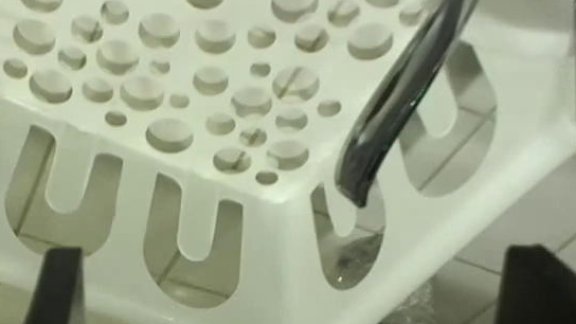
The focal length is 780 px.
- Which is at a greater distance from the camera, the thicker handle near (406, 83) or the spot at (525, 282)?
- The thicker handle near (406, 83).
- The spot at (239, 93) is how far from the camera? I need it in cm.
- 44.9 cm.
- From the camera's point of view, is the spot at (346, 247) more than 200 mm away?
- Yes.
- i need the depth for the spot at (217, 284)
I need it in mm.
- 470 mm.
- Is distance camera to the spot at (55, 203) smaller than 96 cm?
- Yes.
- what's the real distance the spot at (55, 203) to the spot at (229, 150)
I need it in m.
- 0.114 m.
